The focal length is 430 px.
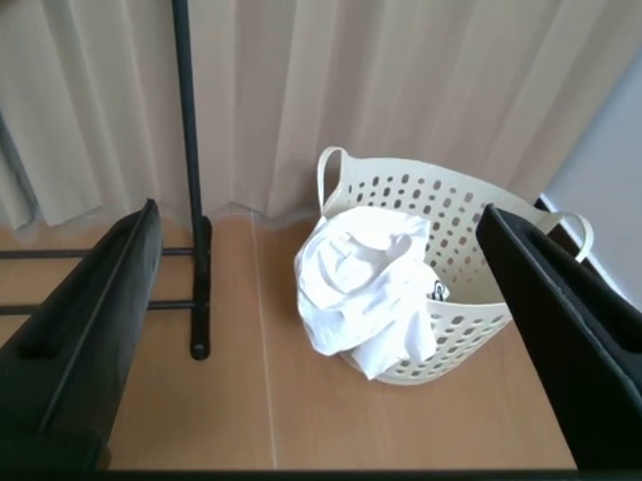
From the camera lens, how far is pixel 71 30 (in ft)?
2.459

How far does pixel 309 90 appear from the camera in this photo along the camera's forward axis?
3.132ft

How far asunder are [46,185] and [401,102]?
847mm

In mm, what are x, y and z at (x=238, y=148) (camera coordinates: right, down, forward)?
(-204, -227, 1071)

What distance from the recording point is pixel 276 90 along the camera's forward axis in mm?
928

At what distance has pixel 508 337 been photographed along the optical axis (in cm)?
103.6

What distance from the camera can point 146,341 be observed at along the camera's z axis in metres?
0.882

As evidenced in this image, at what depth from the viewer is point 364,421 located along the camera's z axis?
83.8 cm

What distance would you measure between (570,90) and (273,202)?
768 mm

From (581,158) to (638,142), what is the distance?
156 mm

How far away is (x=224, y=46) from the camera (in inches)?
34.79

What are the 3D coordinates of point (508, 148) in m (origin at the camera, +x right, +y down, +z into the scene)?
(0.494, -0.240, 1.171)

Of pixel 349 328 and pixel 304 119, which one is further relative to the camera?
pixel 304 119

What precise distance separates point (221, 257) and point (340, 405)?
465 mm

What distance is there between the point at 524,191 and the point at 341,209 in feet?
2.328

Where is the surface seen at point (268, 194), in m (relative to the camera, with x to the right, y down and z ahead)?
(-0.136, -0.118, 1.120)

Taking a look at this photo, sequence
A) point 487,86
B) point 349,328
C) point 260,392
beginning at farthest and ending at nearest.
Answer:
point 487,86 > point 260,392 > point 349,328

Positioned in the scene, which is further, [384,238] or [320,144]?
[320,144]

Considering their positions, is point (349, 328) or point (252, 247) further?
point (252, 247)

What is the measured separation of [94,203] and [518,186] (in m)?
1.161

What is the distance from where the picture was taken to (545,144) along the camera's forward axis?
1.178m

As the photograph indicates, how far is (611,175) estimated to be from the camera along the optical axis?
108.7 cm

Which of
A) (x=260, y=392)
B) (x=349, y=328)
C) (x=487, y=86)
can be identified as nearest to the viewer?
(x=349, y=328)
